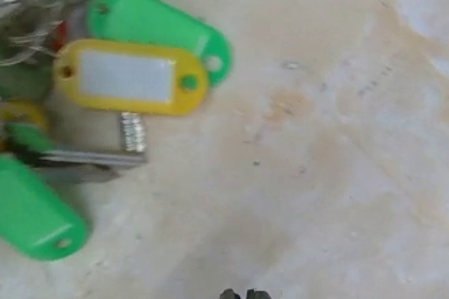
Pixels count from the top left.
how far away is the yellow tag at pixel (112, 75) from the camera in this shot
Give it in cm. 17.6 cm
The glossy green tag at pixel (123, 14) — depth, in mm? 175 mm
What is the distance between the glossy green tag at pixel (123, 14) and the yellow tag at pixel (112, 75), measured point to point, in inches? 0.8 in
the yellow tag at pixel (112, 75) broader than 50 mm no
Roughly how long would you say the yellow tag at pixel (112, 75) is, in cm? 5.0 cm
